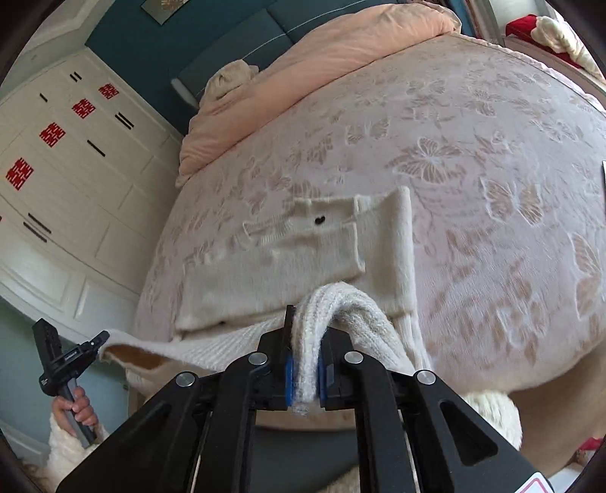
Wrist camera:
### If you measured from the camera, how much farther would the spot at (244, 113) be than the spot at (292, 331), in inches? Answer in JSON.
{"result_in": 31.1}

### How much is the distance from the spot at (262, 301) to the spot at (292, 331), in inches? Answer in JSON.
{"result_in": 11.1}

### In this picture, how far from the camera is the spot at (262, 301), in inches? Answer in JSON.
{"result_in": 14.6}

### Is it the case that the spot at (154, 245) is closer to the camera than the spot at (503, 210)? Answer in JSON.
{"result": false}

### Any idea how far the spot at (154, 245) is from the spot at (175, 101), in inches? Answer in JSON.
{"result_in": 54.6}

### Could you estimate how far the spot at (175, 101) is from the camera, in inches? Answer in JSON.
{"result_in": 63.2}

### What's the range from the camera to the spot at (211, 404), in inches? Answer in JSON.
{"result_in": 2.5}

